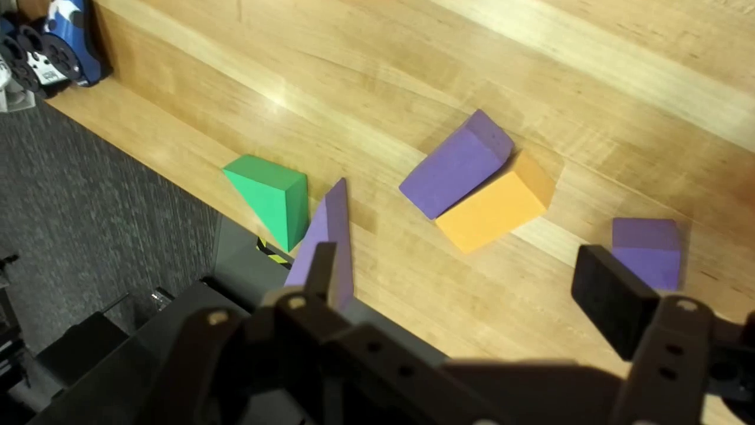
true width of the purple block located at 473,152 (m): 0.04
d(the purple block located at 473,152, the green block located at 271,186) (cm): 19
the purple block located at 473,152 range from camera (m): 0.29
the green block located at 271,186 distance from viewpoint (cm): 39
